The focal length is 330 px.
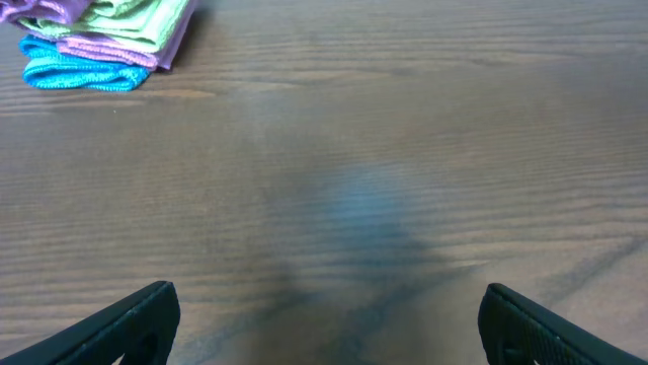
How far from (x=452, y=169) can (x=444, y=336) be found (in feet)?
0.375

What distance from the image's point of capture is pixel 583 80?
0.294m

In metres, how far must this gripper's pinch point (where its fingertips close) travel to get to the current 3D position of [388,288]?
0.106

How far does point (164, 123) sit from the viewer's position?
26.6cm

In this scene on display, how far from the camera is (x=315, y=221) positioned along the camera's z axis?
215 mm

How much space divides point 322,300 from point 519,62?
28.7 centimetres

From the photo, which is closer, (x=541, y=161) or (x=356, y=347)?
(x=356, y=347)

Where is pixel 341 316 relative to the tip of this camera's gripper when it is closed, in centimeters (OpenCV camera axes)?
(0.9, 4.0, 8.7)

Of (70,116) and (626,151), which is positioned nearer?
(626,151)

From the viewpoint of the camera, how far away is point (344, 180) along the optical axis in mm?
233

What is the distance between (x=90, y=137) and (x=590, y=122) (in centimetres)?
40.2

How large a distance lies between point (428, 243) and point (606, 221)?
12.2 centimetres

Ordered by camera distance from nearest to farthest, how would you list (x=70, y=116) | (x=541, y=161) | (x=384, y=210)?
(x=384, y=210) → (x=541, y=161) → (x=70, y=116)

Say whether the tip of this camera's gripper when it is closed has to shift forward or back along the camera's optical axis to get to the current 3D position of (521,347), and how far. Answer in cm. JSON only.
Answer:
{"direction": "back", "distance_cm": 1.9}

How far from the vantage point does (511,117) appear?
269 mm

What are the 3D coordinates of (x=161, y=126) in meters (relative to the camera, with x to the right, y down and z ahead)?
(-0.133, -0.046, 0.264)

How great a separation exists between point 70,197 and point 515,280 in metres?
0.296

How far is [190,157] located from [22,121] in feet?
0.501

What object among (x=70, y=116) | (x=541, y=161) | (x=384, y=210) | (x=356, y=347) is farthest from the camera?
(x=70, y=116)

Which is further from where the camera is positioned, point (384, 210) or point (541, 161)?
point (541, 161)

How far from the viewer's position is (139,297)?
0.262 feet

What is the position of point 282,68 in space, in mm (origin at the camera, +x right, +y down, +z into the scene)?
(-40, -107, 305)

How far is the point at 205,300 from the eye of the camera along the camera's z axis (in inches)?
7.38

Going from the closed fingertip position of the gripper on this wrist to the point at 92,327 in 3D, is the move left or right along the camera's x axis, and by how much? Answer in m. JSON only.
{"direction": "left", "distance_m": 0.046}

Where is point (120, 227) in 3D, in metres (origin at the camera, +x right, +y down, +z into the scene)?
(-0.134, 0.029, 0.213)

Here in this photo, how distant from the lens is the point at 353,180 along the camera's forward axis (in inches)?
9.19

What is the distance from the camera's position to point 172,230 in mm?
212
